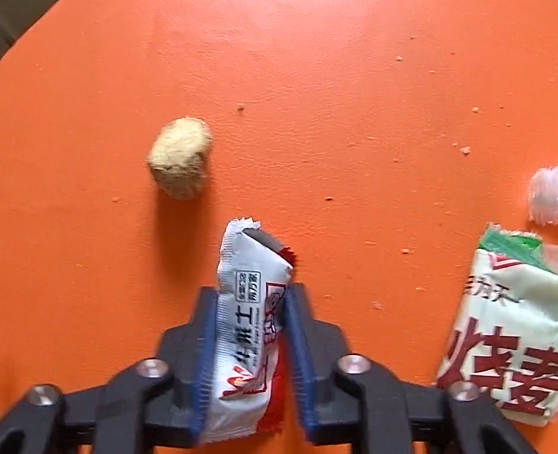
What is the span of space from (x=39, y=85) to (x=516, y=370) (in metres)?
0.259

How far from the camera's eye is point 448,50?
0.158m

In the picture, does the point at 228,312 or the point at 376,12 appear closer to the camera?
the point at 228,312

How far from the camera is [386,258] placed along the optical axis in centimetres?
13.7

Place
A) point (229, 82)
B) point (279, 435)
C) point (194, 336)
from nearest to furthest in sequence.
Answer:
point (194, 336) < point (279, 435) < point (229, 82)

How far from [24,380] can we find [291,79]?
0.182 meters

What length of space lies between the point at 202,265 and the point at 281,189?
0.042 m

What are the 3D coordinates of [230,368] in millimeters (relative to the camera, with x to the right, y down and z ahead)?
(-14, 44, 108)

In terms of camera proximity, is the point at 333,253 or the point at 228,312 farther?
the point at 333,253

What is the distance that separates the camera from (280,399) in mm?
120

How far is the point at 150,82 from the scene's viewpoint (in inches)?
5.98

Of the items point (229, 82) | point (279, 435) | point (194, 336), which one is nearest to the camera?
point (194, 336)

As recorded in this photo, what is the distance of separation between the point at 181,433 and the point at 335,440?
3.4 centimetres

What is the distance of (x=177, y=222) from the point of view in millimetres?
139

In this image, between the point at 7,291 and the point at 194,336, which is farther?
the point at 7,291

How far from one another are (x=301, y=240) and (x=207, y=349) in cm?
6.0

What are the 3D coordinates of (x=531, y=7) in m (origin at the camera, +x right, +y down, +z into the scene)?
(0.178, -0.143, 0.170)

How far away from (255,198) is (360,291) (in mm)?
54

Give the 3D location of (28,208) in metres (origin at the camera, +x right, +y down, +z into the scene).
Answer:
(-0.115, -0.007, 0.139)

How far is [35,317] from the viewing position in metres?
0.129

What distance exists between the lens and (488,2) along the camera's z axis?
0.550 ft

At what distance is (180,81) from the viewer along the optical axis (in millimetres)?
152

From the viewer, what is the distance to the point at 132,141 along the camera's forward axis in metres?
0.146
